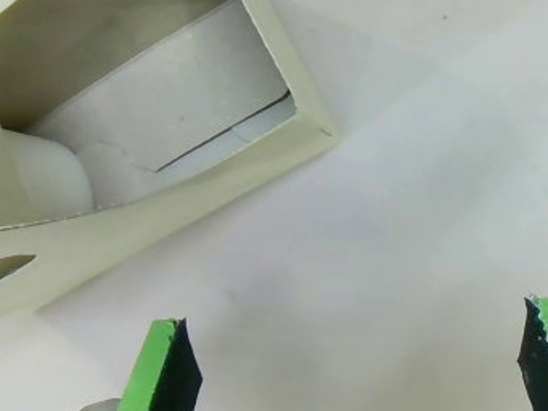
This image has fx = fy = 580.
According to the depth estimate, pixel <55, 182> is 23.7 cm from the camera.
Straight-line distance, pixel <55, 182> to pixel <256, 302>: 10.0 cm.
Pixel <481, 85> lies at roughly 22.6 cm from the camera.
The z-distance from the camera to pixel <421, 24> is 23.3 cm.
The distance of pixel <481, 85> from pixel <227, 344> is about 15.5 cm.
